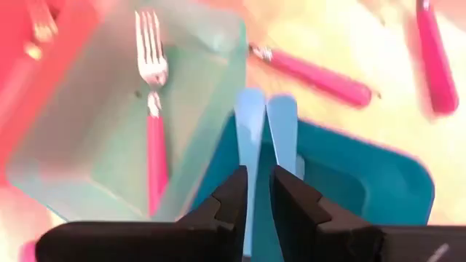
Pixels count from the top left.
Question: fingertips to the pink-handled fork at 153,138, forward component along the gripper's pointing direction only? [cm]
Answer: The pink-handled fork at 153,138: 10.2 centimetres.

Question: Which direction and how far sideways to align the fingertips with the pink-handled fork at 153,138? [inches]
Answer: Roughly 3.3 inches to the left.

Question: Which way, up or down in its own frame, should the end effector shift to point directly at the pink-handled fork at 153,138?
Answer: Move the gripper down.

